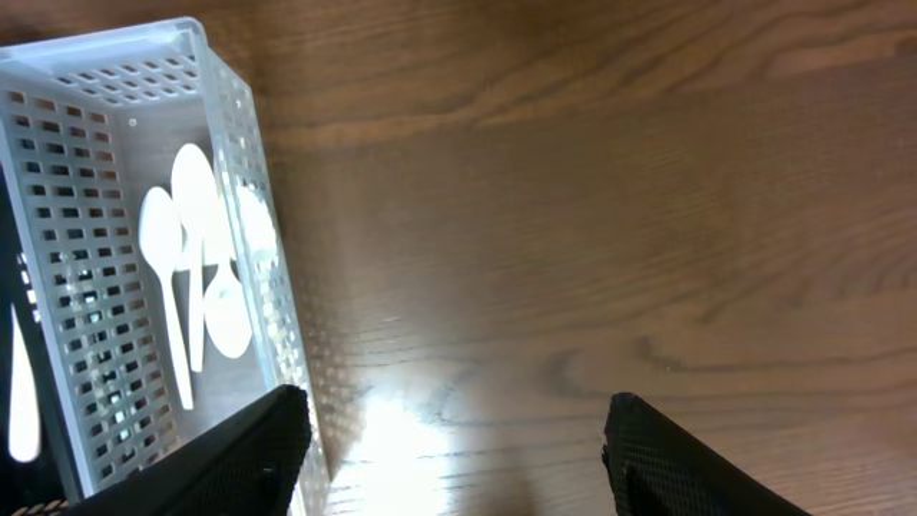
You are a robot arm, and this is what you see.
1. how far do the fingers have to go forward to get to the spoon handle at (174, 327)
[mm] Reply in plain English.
I'd say 220 millimetres.
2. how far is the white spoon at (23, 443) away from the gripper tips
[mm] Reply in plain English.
419 millimetres in a straight line.
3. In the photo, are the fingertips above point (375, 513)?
Yes.
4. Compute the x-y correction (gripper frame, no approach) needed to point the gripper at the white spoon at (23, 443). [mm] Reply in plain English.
Shift 321 millimetres left and 198 millimetres down.
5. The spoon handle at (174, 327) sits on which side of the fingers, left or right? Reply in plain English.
I'm going with left.
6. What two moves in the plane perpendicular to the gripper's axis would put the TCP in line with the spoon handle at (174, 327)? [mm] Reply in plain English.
It's 212 millimetres left and 122 millimetres down.
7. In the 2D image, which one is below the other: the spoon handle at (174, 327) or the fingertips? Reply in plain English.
In the 2D image, the fingertips are below the spoon handle at (174, 327).
